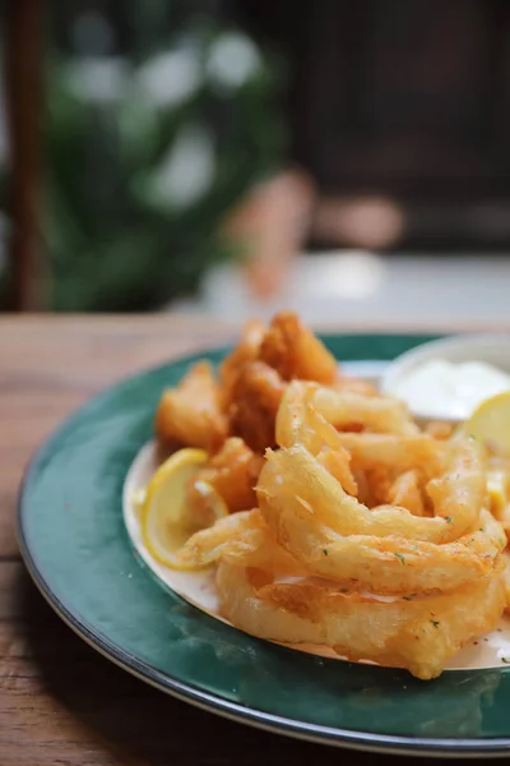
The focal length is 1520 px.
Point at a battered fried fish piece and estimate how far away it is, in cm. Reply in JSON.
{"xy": [240, 359], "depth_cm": 67.3}
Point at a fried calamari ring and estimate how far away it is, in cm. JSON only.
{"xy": [360, 618], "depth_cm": 49.7}
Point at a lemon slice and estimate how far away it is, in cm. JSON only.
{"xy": [177, 507], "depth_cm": 59.4}
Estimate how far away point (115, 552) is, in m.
0.562
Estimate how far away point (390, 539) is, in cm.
50.6
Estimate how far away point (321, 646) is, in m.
0.511
